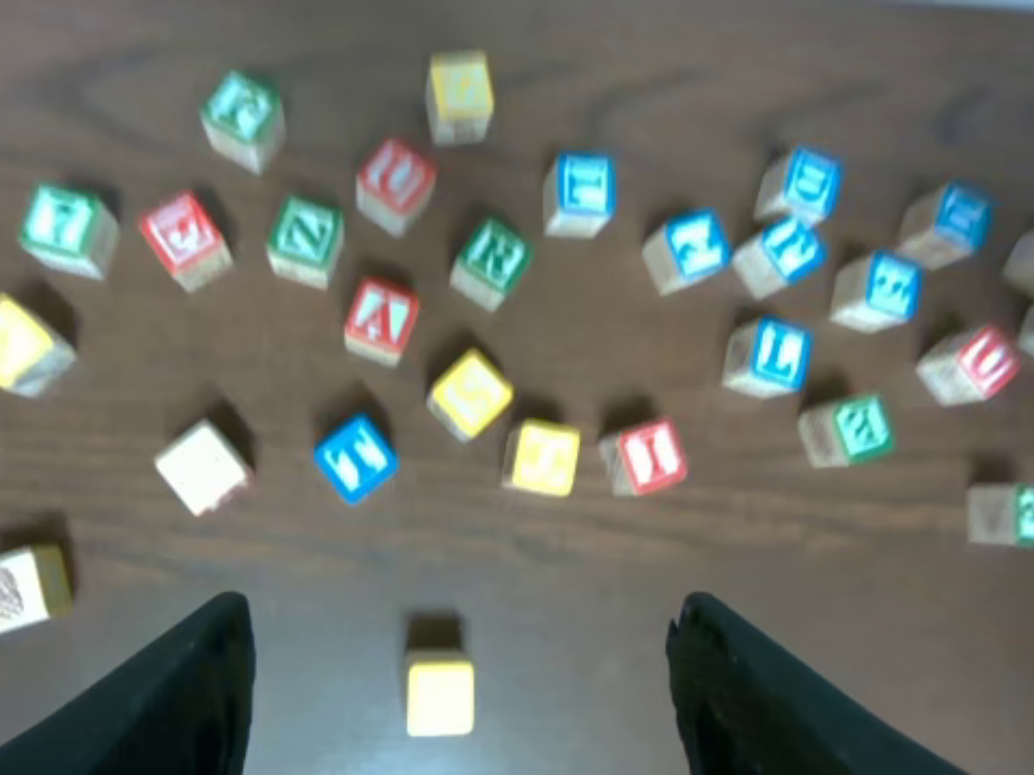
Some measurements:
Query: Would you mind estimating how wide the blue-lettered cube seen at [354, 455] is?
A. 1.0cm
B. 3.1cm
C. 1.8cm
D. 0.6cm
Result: B
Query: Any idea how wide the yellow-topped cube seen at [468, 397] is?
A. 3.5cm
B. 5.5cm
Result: A
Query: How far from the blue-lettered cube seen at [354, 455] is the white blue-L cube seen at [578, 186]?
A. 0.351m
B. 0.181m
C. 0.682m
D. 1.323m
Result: B
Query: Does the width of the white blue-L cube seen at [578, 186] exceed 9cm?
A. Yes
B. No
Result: B
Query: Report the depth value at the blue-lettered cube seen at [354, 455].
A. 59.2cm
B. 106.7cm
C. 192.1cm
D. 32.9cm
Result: D
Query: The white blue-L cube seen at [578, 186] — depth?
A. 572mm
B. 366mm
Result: B
